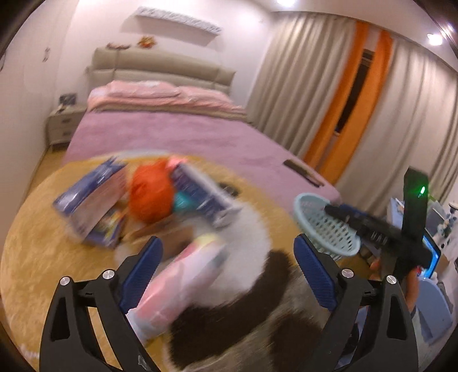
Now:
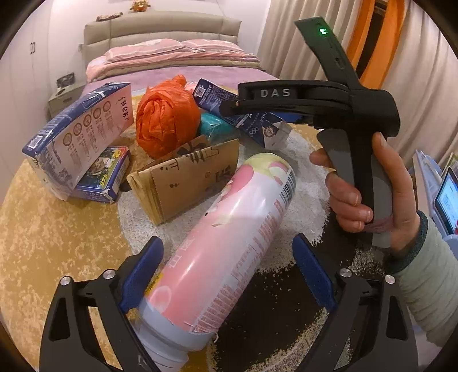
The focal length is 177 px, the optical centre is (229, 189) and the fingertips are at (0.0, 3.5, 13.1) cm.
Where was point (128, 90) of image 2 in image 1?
[125, 170]
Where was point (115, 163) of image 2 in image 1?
[115, 224]
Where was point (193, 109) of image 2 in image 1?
[168, 195]
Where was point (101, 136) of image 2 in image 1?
[106, 201]
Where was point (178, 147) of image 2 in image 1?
[157, 222]
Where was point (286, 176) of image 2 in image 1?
[215, 252]
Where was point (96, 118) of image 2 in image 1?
[104, 190]
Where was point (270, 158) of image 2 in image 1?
[209, 239]
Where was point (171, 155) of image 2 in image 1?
[152, 226]
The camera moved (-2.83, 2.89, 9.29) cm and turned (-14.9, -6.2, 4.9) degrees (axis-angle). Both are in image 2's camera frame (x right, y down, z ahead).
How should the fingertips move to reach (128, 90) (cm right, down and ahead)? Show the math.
Same point in image 1: (125, 170)
Lens distortion: too large to triangulate
Estimated depth: about 15.1 cm
Right of the camera: about -11.2 cm
Down from the camera: about -11.1 cm
Offset = (right, down, depth) - fingertips = (-11.2, -11.1, 15.1) - (0.0, 3.5, 13.1) = (-11.2, -14.6, 2.0) cm
Between the fingers? no
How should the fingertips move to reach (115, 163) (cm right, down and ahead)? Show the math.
Same point in image 1: (115, 224)
Lens distortion: too large to triangulate
Estimated depth: about 14.0 cm
Right of the camera: about -10.7 cm
Down from the camera: about -2.4 cm
Offset = (right, down, depth) - fingertips = (-10.7, -2.4, 14.0) - (0.0, 3.5, 13.1) = (-10.7, -5.9, 0.9) cm
Between the fingers? no
